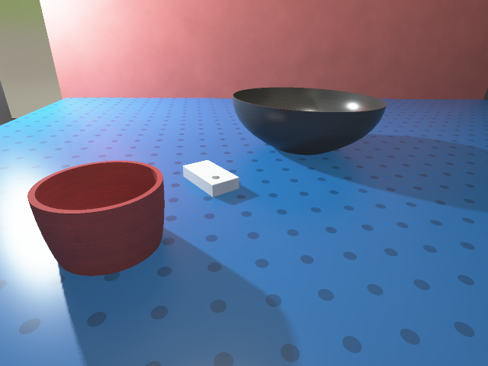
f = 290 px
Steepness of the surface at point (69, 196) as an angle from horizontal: 86 deg
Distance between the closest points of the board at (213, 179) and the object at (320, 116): 7.8 centimetres
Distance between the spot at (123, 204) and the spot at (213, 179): 13.2 centimetres
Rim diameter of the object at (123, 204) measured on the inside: 7.6 centimetres
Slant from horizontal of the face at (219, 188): 90 deg
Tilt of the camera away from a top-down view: 65 deg
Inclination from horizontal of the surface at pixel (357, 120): 80 deg
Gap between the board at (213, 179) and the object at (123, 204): 6.3 centimetres
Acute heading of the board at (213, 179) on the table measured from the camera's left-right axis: 52 deg
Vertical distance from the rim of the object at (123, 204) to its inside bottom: 4.5 centimetres
